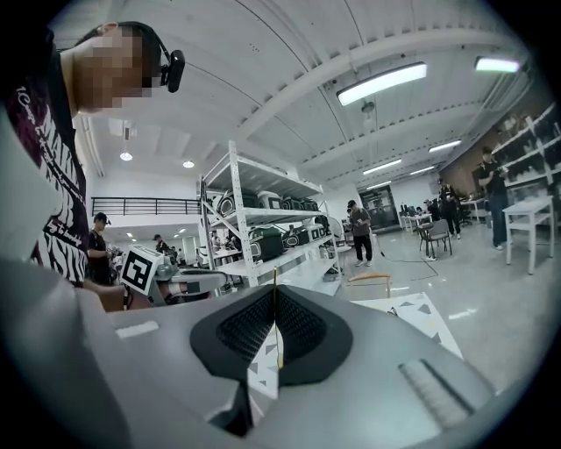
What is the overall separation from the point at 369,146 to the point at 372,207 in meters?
2.873

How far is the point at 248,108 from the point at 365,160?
3.685m

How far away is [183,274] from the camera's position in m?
0.202

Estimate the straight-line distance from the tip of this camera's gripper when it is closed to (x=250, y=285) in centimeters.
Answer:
77.9

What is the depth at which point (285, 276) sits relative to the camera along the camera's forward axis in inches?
68.52

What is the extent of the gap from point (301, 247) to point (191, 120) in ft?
6.672

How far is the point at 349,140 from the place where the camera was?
8.147ft

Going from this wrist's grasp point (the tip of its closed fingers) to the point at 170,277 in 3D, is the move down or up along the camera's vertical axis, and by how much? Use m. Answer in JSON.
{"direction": "down", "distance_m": 0.044}

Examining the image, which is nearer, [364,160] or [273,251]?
[273,251]

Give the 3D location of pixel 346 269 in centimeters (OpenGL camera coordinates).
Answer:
(160.7, -117.4, -286.9)

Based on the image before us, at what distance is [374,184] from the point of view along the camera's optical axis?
449.0cm

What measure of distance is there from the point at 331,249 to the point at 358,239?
140.8 cm

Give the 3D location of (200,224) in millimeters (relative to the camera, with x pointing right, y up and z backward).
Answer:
(-4082, -216, -6226)

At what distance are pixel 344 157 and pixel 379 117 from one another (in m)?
1.481

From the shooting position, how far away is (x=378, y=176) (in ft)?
14.482

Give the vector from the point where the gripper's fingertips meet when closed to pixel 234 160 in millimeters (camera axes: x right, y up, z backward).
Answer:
(-324, 499, -789)

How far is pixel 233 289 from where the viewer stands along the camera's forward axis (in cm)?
238.2

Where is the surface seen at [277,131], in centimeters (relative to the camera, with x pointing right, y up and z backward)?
(-3.6, 150.1, -196.9)

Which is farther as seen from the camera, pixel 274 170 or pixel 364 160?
pixel 364 160

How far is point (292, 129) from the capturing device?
6.537 ft

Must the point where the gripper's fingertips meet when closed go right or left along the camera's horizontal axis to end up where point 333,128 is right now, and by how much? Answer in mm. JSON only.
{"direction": "right", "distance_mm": 1009}

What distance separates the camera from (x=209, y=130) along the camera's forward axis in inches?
55.65

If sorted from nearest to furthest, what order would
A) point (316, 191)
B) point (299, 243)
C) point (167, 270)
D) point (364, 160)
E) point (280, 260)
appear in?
point (167, 270), point (280, 260), point (299, 243), point (316, 191), point (364, 160)

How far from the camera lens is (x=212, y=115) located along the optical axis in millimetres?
1362

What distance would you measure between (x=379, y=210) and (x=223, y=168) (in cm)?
567.9

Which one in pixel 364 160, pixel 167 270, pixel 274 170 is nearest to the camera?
pixel 167 270
